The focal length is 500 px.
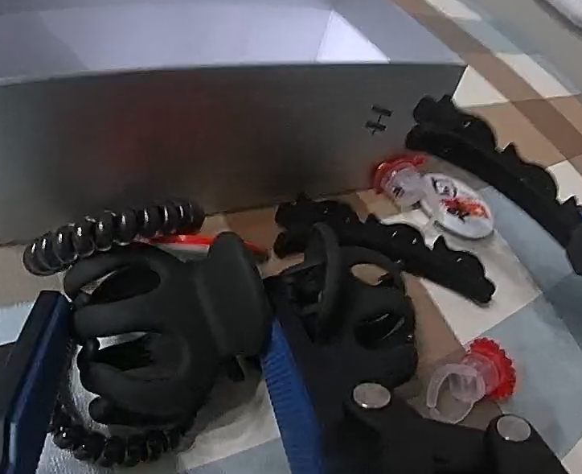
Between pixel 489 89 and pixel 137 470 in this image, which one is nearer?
pixel 137 470

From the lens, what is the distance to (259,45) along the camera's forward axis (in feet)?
0.822

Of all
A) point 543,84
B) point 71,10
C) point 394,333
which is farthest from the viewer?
point 543,84

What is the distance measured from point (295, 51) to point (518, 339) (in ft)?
0.615

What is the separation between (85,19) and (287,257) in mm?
135

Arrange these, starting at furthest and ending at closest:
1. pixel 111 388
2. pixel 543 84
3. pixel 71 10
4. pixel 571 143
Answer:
pixel 543 84 > pixel 571 143 > pixel 71 10 > pixel 111 388

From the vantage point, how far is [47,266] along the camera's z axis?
115 millimetres

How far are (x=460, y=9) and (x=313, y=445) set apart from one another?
505 millimetres

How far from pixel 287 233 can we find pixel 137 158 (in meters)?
0.063

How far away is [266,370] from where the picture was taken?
0.364 feet

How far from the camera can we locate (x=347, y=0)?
0.787 ft

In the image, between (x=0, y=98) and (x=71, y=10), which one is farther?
(x=71, y=10)

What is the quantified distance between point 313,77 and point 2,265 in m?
0.120

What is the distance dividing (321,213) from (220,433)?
8.8 cm

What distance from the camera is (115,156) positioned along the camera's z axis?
0.454ft

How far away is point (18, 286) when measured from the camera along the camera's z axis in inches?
5.51

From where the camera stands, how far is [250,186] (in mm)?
180

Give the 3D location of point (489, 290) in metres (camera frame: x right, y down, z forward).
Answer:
(0.082, 0.023, 0.191)

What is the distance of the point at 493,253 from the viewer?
0.724ft

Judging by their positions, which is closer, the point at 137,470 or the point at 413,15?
the point at 137,470

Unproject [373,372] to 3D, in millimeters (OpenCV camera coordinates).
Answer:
(24, 37, 134)

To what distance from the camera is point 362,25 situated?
0.774ft

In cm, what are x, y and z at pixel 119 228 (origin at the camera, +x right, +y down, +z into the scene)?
(-4.2, -0.2, 11.8)
